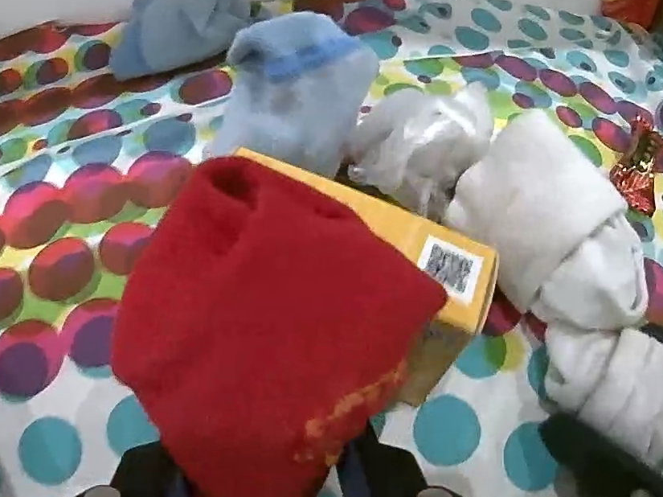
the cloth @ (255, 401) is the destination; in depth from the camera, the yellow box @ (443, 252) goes closer
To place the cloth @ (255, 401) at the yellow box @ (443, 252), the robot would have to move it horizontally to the right in the image.
